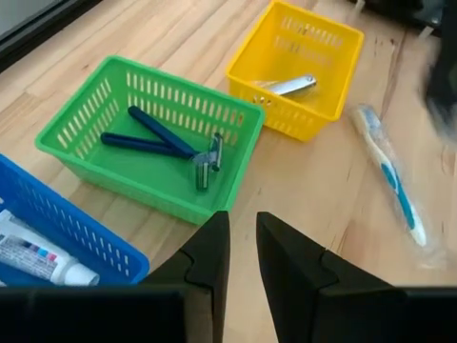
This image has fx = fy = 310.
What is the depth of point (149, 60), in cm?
36.3
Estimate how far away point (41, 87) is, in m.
0.322
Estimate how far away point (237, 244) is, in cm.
26.3
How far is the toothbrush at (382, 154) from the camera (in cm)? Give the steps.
True span ≈ 16.3 cm
Opposite edges: (359, 106), (426, 242)
Apparent span = √((426 - 359)² + (242 - 106)²) = 152 px
Depth = focal length × true span / apparent span = 310 × 16.3 / 152 = 33.2 cm
